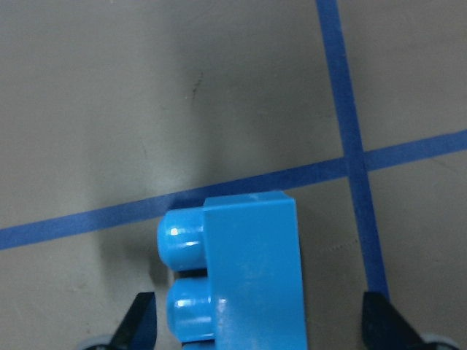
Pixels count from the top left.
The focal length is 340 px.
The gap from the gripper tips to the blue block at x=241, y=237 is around 43 mm.
